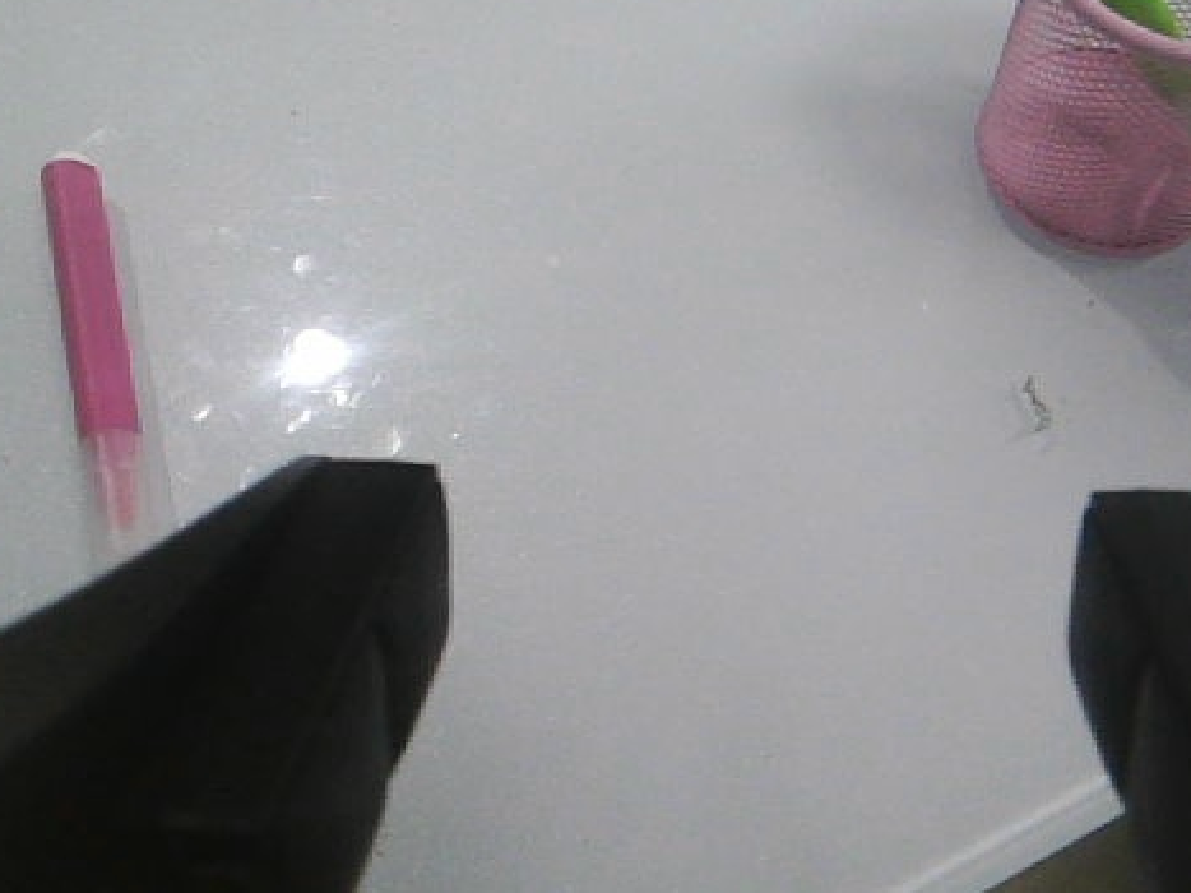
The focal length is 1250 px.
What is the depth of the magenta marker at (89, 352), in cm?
34.3
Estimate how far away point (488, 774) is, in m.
0.31
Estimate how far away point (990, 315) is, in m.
0.38
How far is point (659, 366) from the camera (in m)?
0.36
